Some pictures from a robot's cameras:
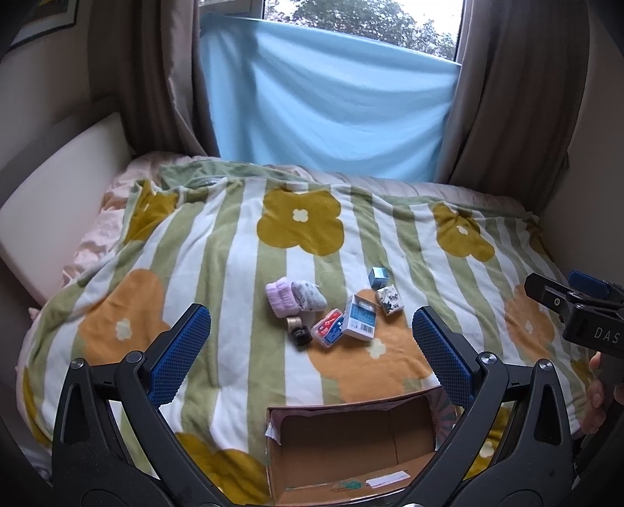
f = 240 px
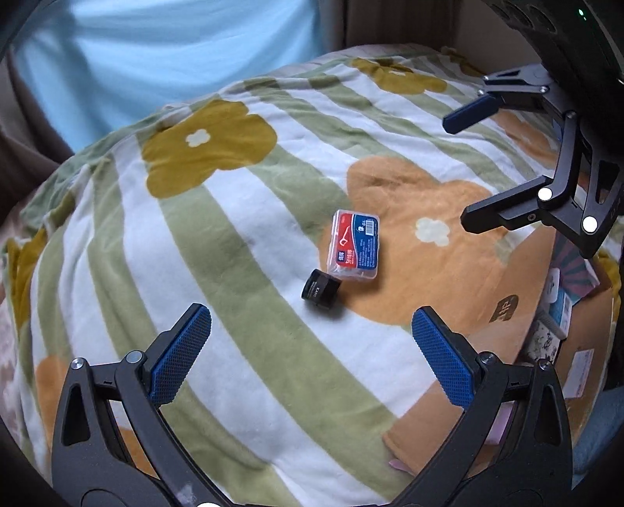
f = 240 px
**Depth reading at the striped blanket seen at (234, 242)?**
26.4 centimetres.

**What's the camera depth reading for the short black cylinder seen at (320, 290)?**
23.1 centimetres.

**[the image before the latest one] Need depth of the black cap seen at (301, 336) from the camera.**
46.2 centimetres.

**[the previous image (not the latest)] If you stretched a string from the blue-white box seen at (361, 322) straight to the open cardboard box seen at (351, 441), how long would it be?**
24.8 centimetres.

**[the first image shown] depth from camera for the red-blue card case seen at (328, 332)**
46.7 centimetres.

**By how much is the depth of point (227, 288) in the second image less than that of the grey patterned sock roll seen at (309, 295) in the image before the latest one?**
25.4 centimetres.

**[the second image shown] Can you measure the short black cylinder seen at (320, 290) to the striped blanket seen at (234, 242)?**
11.2 centimetres.

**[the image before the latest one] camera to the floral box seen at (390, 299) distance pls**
52.4 centimetres.

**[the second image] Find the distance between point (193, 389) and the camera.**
17.9 centimetres.

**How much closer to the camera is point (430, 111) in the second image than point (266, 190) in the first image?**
33.2 centimetres.

